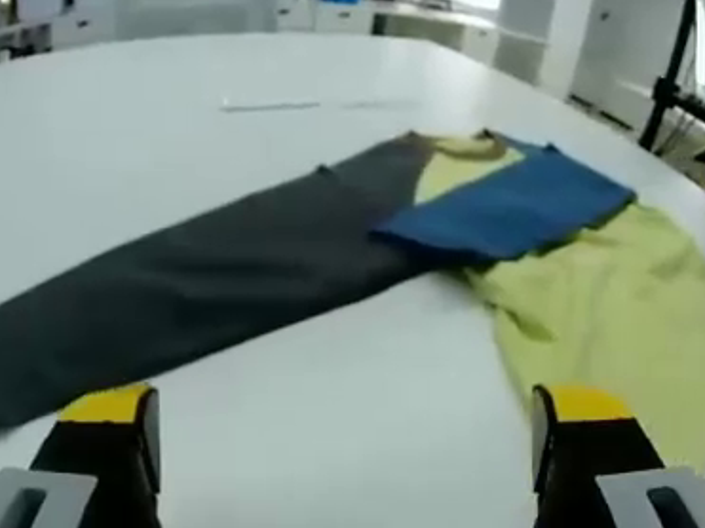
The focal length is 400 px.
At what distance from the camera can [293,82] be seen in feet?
1.86

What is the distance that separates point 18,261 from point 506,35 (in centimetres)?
360.8

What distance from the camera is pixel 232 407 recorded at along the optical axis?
0.17 metres

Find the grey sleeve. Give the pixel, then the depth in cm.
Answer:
[187,285], 22.5 cm

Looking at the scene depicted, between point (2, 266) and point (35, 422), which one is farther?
point (2, 266)

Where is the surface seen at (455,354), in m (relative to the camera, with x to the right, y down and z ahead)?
(0.057, 0.051, 0.216)

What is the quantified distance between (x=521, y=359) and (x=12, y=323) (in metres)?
0.30

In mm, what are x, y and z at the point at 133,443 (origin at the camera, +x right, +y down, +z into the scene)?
(-50, 43, 78)

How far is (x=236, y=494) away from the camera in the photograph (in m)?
0.14

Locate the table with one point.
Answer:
(4, 154)

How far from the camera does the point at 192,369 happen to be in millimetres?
185

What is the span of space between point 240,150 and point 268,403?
0.27 metres

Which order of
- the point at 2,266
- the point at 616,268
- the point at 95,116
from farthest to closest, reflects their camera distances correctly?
1. the point at 95,116
2. the point at 616,268
3. the point at 2,266

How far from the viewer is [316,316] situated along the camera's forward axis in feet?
0.74

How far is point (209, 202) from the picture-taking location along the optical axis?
29.6 cm

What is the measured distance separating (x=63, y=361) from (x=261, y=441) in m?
0.11

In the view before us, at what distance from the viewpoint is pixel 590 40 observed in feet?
12.17

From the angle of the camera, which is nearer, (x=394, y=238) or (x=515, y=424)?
(x=515, y=424)

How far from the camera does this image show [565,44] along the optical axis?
3372 mm
